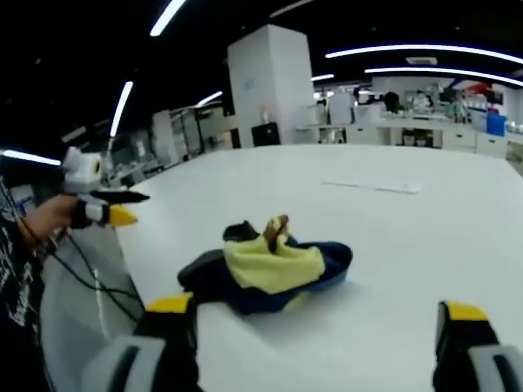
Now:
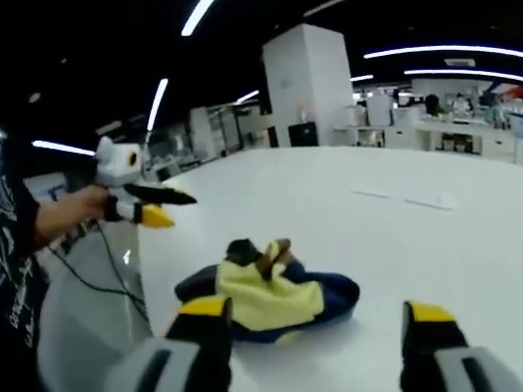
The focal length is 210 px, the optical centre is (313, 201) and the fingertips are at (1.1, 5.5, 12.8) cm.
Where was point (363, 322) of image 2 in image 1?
[357, 283]
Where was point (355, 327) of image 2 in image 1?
[353, 286]
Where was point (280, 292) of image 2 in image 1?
[291, 256]
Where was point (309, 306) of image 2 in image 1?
[316, 267]
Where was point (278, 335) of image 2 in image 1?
[288, 300]
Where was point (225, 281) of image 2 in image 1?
[238, 254]
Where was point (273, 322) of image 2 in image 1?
[287, 284]
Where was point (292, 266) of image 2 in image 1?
[291, 239]
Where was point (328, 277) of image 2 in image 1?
[323, 245]
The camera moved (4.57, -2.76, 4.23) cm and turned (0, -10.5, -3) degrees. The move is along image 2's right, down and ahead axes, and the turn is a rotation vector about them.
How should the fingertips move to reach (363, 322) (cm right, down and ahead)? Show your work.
In image 1: (357, 283)
Lens distortion: too large to triangulate
Estimated depth ≈ 20.7 cm
Right of the camera ≈ 5.8 cm
Down from the camera ≈ 13.8 cm
Offset = (right, down, depth) - fingertips = (5.8, 13.8, 20.7) - (1.1, 5.5, 12.8) = (4.7, 8.3, 7.9) cm
Between the fingers? no
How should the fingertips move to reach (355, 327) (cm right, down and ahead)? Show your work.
In image 1: (353, 286)
Lens distortion: too large to triangulate
Estimated depth ≈ 20.2 cm
Right of the camera ≈ 4.8 cm
Down from the camera ≈ 14.1 cm
Offset = (right, down, depth) - fingertips = (4.8, 14.1, 20.2) - (1.1, 5.5, 12.8) = (3.7, 8.6, 7.4) cm
Between the fingers? no
